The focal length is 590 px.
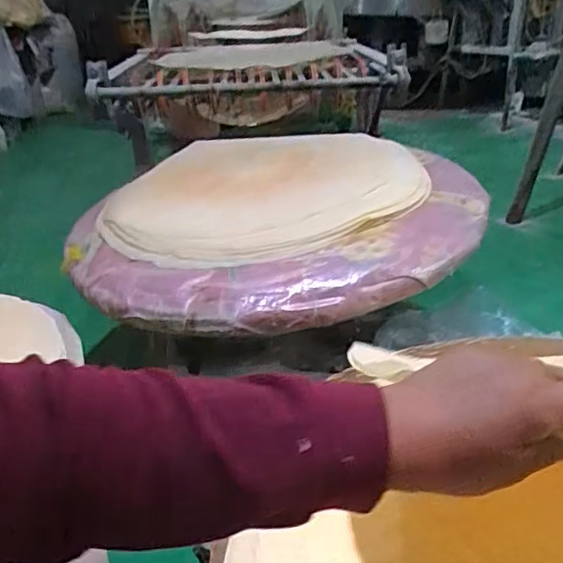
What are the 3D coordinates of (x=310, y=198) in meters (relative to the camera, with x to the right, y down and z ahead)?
(0.052, -0.147, 1.047)

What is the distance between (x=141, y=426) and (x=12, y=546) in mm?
87

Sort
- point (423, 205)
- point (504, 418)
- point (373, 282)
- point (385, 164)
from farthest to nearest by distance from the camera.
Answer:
point (385, 164) → point (423, 205) → point (373, 282) → point (504, 418)

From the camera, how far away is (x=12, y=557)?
31.3 cm

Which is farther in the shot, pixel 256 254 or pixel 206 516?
pixel 256 254

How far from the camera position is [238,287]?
897mm

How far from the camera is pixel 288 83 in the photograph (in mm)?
1406

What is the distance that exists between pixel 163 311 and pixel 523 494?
1.783 feet

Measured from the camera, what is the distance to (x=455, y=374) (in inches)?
12.76

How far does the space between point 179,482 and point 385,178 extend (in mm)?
849

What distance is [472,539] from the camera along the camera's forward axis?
21.14 inches

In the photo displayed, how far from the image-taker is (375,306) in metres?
0.885

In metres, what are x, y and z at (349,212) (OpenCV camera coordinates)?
(0.112, -0.115, 0.987)

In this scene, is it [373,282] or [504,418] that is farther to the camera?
[373,282]

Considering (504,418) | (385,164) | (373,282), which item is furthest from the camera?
(385,164)

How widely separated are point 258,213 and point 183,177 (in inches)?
13.07

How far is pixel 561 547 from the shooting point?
52.3cm

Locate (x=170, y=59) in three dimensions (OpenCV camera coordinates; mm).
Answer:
(-355, -708, 1889)

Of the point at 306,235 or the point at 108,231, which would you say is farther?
the point at 108,231

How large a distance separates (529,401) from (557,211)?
7.256 feet

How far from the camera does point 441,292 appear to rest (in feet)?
5.141

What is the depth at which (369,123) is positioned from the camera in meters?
1.613

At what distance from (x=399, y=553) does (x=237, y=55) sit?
181.8 cm
